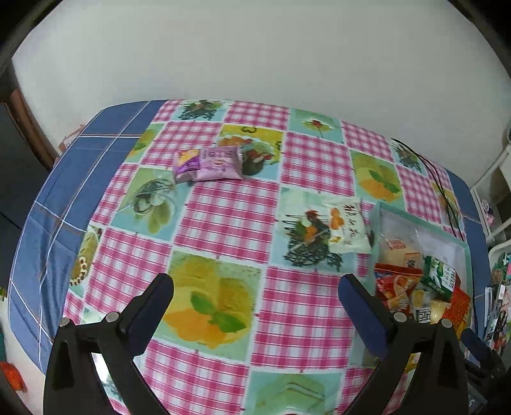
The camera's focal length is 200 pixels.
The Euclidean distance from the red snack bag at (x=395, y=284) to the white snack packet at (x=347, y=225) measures 4.0 inches.
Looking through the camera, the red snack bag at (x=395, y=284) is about 6.6 inches away.
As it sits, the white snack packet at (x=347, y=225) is 0.7 inches tall.
